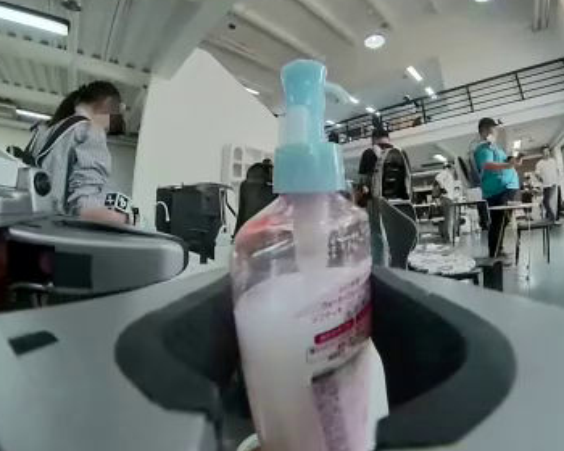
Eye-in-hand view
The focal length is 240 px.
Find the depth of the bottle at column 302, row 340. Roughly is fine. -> 8 centimeters
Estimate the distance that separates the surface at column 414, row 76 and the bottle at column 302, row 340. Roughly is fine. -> 825 centimeters
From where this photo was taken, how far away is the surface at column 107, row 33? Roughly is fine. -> 182 centimeters
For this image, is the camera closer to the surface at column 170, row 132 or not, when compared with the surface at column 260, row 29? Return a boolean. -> true
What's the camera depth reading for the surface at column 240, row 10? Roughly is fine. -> 452 centimeters
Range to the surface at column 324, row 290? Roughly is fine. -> 8 centimeters
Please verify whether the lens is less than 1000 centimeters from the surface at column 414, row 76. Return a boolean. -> true
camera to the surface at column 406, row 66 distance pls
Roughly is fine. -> 519 centimeters
